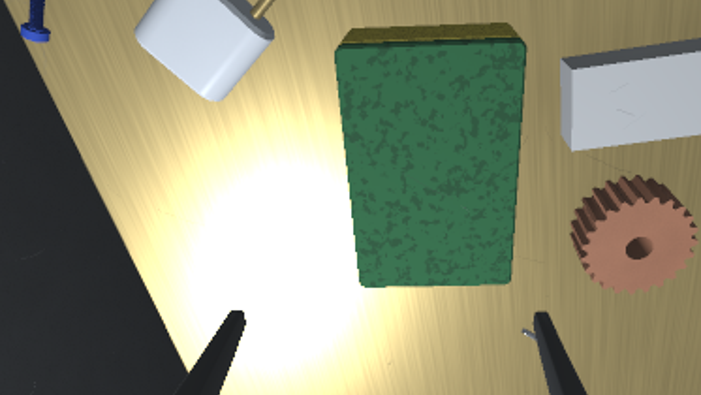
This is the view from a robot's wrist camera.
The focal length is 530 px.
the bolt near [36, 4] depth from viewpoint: 227 mm
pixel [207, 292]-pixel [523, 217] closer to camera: pixel [523, 217]
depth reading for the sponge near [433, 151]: 198 mm
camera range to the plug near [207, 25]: 208 mm
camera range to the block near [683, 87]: 192 mm
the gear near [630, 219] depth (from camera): 215 mm
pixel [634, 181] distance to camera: 229 mm
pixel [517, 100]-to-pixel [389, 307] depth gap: 94 mm
